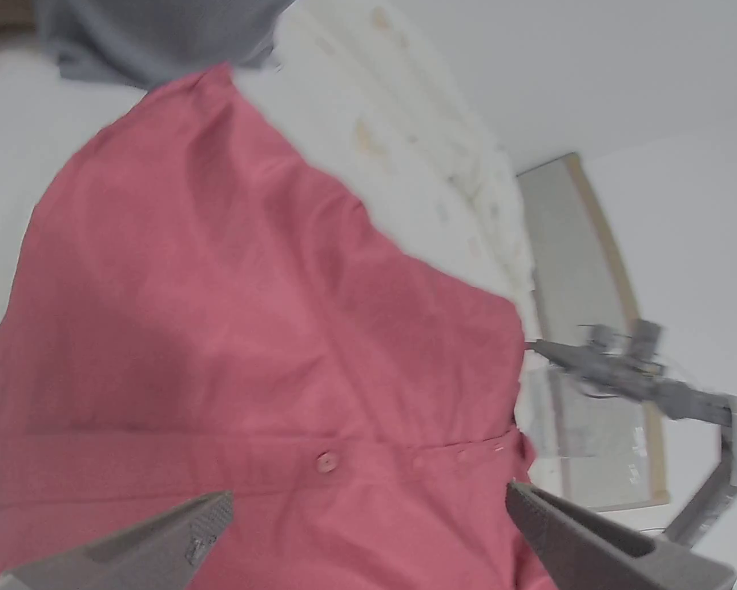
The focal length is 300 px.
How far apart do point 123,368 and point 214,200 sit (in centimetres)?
9.0

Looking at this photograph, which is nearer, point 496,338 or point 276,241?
point 276,241

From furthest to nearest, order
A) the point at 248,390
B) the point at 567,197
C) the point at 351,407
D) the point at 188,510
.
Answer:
the point at 567,197, the point at 351,407, the point at 248,390, the point at 188,510

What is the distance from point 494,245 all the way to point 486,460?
0.522 meters

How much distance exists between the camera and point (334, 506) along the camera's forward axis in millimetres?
147

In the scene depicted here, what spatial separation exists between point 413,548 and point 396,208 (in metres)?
0.346

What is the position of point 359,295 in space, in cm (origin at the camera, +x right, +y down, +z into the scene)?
(-0.7, 0.0, 21.6)

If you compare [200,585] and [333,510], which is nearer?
[200,585]

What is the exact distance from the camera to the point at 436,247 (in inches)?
16.49

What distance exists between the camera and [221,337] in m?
0.119

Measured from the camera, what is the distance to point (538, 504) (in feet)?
0.211

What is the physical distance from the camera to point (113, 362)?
8.8cm

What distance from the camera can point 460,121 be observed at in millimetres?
520

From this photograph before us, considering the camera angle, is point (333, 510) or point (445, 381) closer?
point (333, 510)

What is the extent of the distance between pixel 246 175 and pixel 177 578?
0.565 feet

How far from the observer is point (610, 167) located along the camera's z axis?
1142 mm

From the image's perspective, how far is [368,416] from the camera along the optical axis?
0.187 meters

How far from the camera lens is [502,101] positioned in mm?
961

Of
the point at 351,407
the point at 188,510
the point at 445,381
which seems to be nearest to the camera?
the point at 188,510

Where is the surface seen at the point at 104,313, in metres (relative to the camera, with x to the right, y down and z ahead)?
(-0.100, 0.003, 0.089)

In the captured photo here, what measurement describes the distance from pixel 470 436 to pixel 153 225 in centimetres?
35.2

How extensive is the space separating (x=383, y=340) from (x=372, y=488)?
0.111m

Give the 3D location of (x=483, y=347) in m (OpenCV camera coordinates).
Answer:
(0.137, 0.060, 0.335)
